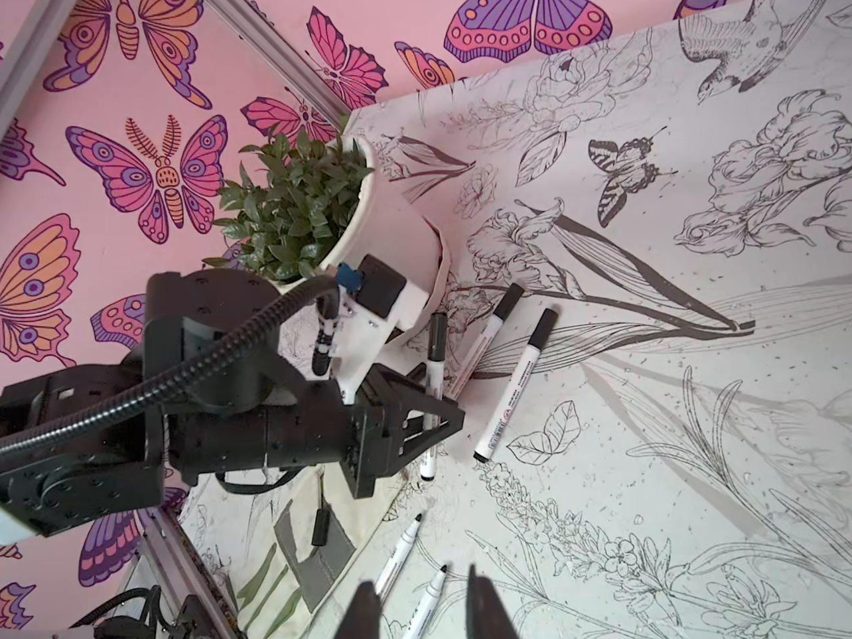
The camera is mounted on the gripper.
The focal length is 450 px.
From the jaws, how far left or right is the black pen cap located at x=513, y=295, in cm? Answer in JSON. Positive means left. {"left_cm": -9}
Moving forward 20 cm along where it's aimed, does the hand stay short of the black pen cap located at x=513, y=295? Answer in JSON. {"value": true}
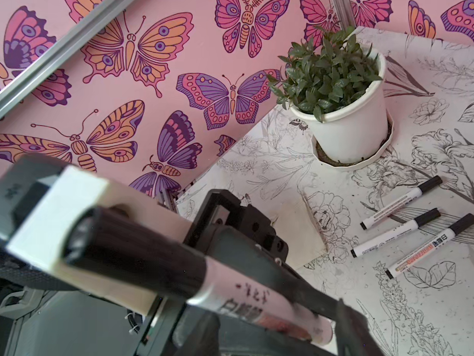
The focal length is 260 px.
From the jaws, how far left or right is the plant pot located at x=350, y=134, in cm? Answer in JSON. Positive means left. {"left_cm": -13}
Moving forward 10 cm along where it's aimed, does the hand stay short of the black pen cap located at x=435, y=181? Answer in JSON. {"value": true}
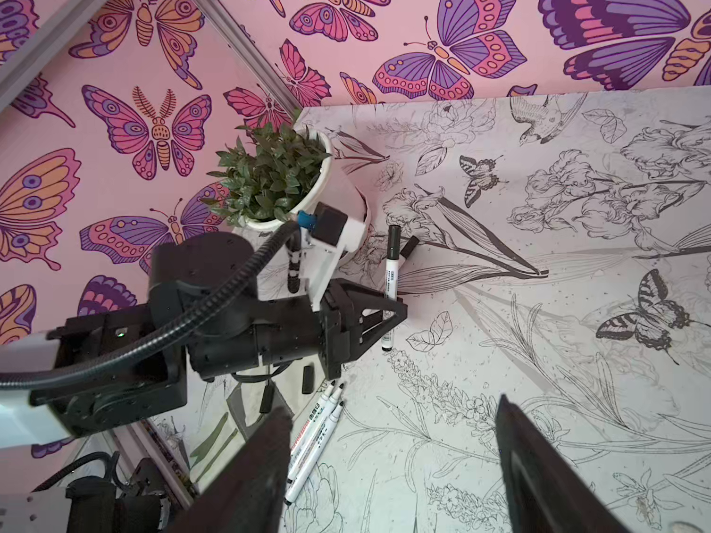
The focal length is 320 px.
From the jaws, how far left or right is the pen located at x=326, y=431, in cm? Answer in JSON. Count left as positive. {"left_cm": 8}
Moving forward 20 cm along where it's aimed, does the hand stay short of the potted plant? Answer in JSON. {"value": true}
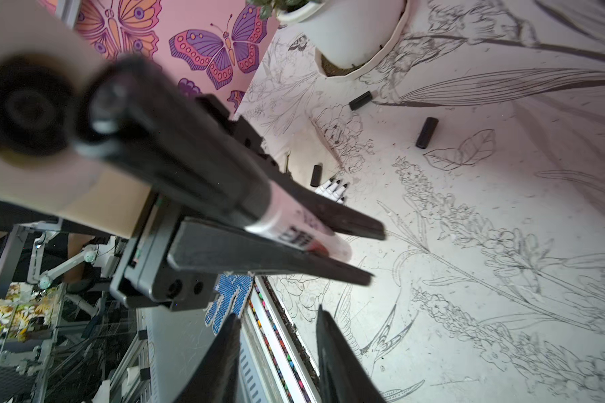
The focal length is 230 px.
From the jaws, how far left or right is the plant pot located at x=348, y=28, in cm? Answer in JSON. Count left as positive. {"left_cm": -10}
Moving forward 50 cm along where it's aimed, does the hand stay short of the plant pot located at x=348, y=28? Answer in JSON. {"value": false}
